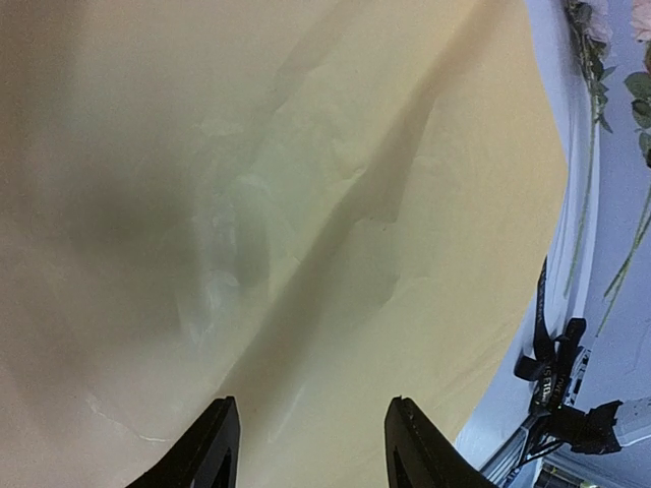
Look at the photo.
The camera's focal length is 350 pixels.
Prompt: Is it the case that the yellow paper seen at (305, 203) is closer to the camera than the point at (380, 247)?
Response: Yes.

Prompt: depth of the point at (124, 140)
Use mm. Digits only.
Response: 97

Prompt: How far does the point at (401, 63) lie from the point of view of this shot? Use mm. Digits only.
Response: 157

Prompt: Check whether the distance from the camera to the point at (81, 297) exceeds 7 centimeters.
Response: Yes.

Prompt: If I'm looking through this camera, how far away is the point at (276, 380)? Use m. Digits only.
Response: 0.144

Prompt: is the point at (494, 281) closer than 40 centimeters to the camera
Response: Yes.

